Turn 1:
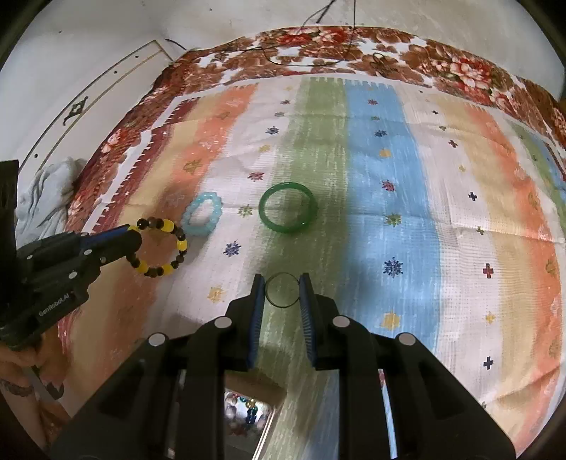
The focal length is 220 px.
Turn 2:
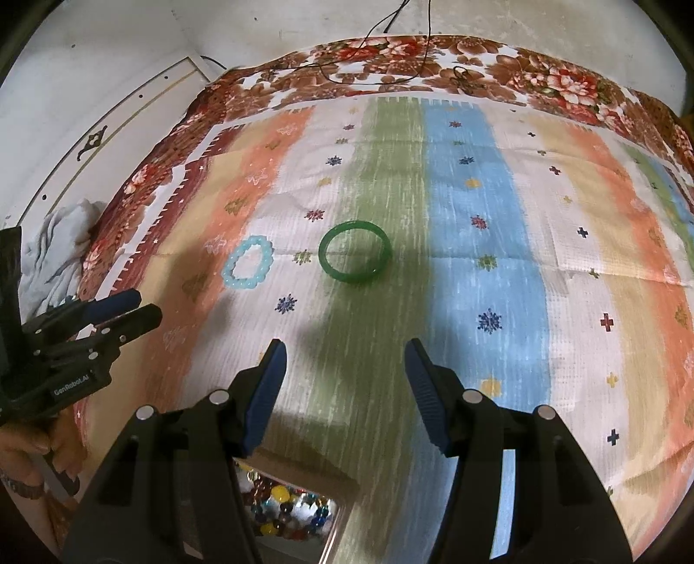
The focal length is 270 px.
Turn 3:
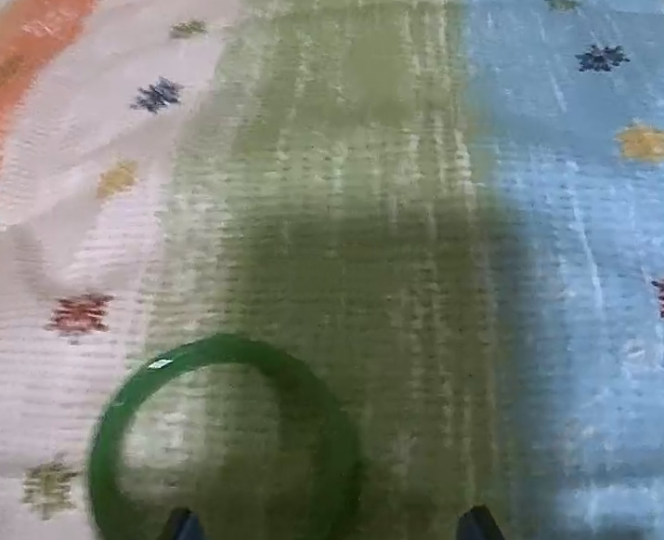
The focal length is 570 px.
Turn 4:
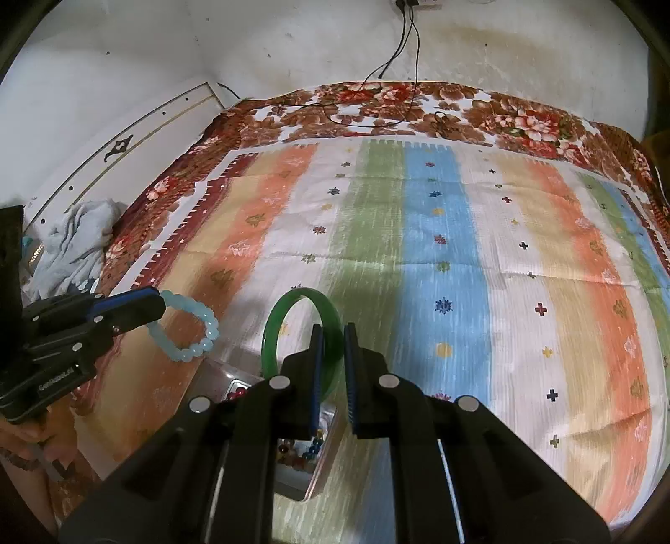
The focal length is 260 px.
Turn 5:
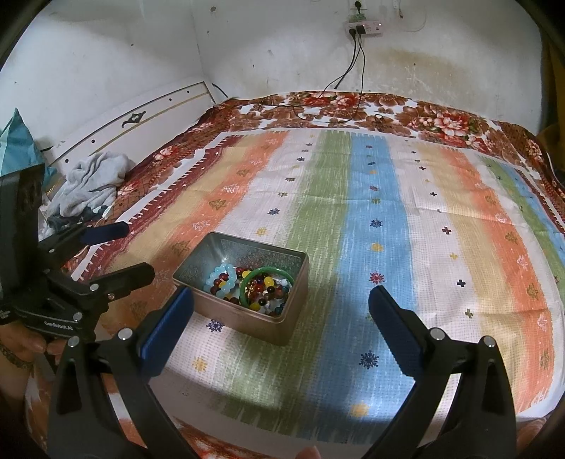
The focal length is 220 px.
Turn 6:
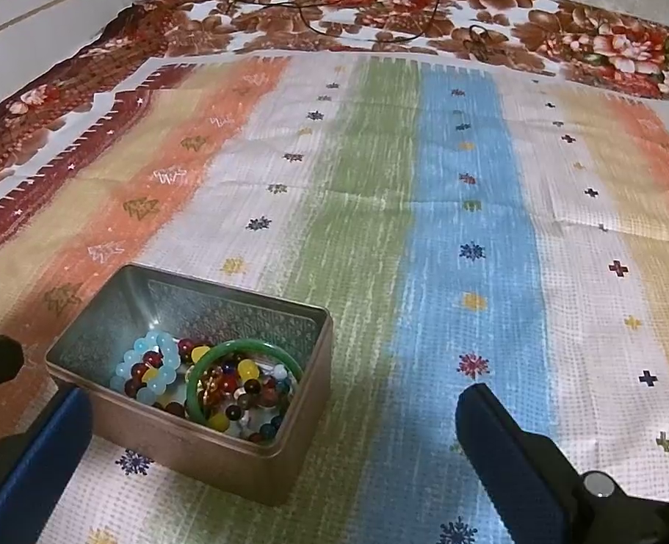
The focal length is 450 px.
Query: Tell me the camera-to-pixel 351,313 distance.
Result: Approx. 13.0 in.
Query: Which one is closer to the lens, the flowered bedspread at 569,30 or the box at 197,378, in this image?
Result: The box.
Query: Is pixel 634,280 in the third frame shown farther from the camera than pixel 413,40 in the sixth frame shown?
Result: No.
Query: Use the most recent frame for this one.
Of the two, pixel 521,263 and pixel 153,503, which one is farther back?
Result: Pixel 521,263.
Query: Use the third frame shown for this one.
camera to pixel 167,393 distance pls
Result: Approx. 6.1 in.
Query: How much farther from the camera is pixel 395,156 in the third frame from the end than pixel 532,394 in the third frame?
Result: 15.6 in.
